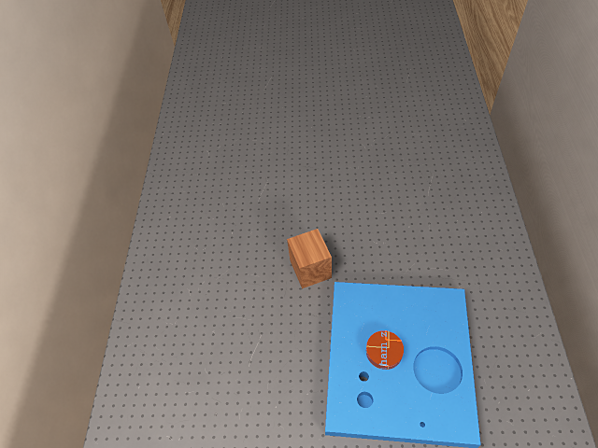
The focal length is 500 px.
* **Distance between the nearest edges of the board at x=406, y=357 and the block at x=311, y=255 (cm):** 1.5
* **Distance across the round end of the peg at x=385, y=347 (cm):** 4.2
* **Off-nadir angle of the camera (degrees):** 35
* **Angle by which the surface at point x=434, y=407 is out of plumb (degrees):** 90
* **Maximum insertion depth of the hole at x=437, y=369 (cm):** 0.9
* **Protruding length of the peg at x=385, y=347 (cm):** 1.2
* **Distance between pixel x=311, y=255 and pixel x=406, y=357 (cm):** 16.3
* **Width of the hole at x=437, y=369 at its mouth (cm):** 5.4
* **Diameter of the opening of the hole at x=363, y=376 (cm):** 1.1
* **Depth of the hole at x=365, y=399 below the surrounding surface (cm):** 1.2
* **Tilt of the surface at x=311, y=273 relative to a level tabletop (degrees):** 90
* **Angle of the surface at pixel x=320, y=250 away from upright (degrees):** 90
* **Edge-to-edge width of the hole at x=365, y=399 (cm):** 1.8
